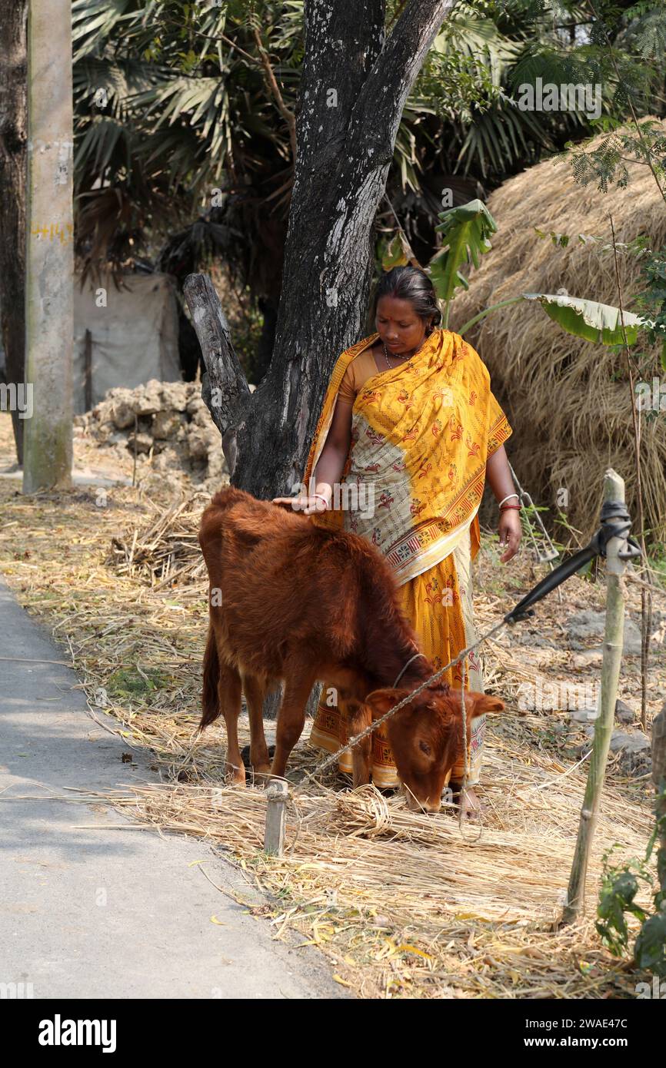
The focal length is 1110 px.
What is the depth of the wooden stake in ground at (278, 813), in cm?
396.9
